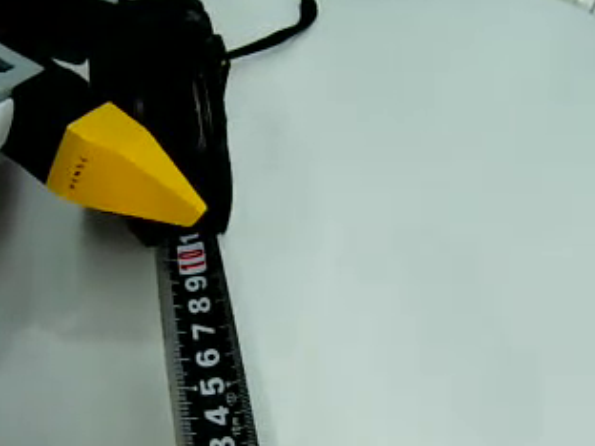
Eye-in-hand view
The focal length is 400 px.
Operator: I need to know which is nearer the camera, point (311, 397) or point (338, 302).
Robot: Point (311, 397).
Operator: I need to know which is nearer the camera, the blade at (206, 380) or point (306, 340).
Robot: The blade at (206, 380).
Operator: I need to know which is nearer the camera, point (569, 361) or point (456, 25).
Robot: Point (569, 361).
Operator: I need to know which is nearer the camera, point (298, 246) or point (513, 140).
Robot: Point (298, 246).
